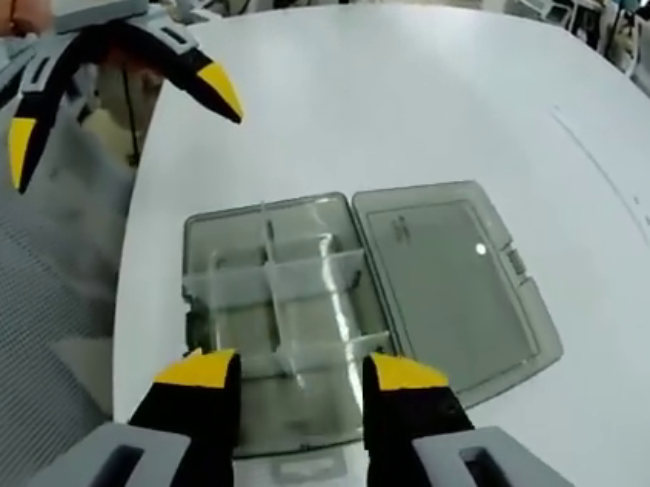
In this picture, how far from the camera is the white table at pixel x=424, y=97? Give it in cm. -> 38 centimeters
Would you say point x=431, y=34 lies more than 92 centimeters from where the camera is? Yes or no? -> No
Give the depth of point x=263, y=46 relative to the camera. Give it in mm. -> 475 millimeters
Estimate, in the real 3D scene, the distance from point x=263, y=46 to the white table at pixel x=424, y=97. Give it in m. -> 0.29 meters
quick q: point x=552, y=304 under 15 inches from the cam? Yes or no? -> Yes
